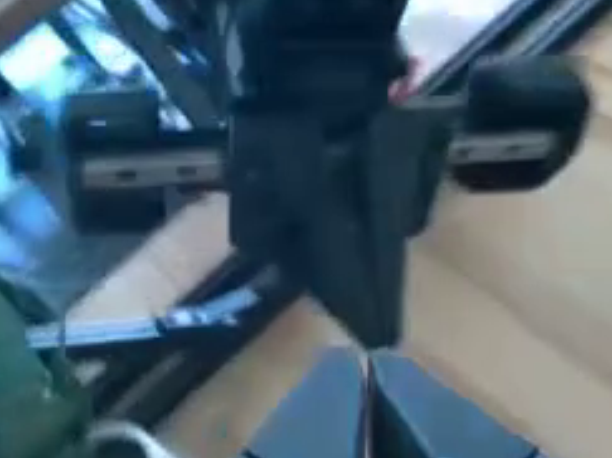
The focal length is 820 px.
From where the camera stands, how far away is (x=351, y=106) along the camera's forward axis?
0.274 meters

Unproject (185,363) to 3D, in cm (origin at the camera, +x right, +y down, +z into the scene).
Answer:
(-9.2, 10.3, 62.5)

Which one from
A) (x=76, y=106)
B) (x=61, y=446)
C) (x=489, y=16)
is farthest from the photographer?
(x=489, y=16)

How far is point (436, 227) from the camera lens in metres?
0.622

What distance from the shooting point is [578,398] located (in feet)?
1.542

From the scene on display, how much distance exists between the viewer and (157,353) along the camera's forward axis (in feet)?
2.085

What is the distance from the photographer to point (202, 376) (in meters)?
0.626

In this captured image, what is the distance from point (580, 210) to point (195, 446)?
1.046ft

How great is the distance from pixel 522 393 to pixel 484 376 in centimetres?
2.9

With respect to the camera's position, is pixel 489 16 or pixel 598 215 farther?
pixel 489 16

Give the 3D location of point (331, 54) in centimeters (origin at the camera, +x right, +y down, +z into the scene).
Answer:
(0.9, -5.9, 28.0)

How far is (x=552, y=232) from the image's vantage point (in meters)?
0.568

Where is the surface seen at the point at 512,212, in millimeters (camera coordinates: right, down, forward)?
(151, -12, 599)

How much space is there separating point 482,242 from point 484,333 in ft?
0.271

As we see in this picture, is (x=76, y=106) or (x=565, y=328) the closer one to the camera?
(x=76, y=106)

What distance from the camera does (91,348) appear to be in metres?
0.587

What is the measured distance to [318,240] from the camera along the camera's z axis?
259 millimetres

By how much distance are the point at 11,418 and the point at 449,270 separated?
30.7 centimetres

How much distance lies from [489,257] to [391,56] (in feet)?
1.045

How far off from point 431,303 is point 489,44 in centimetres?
27.6

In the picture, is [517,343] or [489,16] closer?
[517,343]

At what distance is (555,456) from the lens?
17.80 inches

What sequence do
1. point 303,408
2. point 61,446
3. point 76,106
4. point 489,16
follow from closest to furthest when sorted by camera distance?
point 303,408, point 76,106, point 61,446, point 489,16
